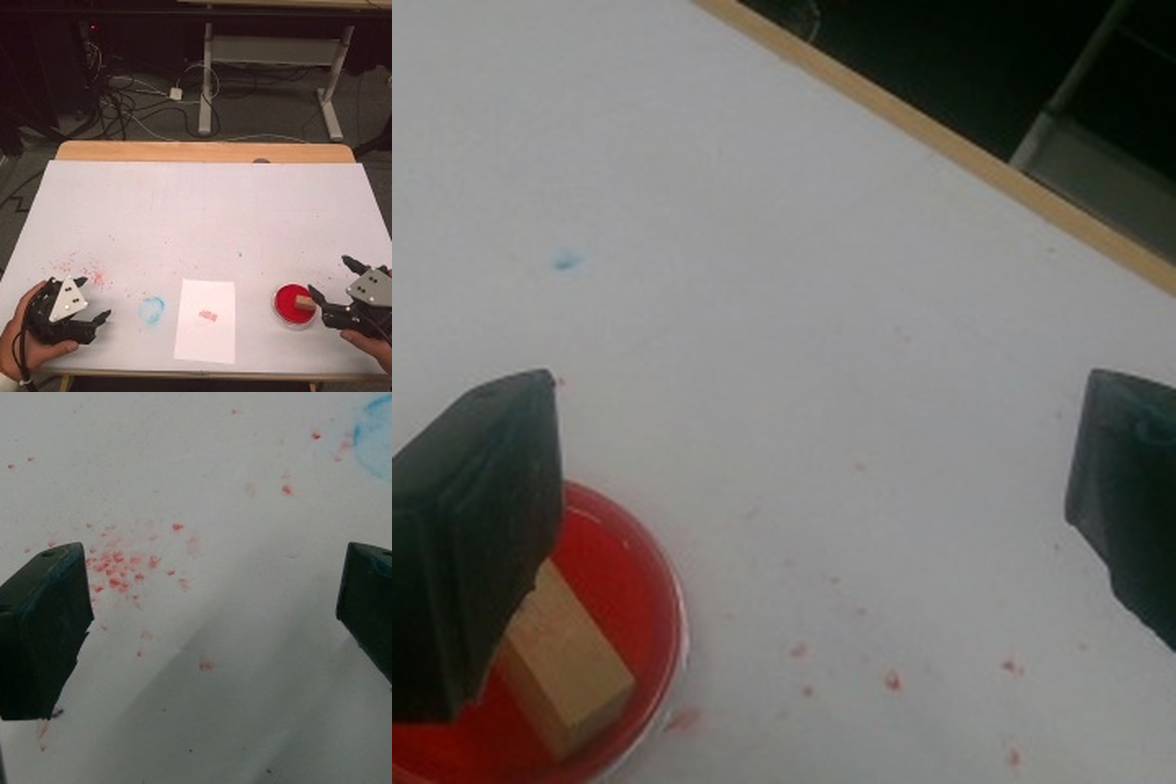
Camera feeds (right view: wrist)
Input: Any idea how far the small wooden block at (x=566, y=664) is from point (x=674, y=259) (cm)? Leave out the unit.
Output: 18.5
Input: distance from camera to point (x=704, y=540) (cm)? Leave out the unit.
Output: 20.2
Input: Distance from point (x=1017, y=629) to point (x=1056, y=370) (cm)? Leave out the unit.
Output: 14.2
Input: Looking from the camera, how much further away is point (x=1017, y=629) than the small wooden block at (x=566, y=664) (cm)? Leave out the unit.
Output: 8.9
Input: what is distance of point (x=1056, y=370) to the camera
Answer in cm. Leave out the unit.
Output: 32.3
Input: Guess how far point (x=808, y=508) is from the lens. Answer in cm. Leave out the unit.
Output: 22.3
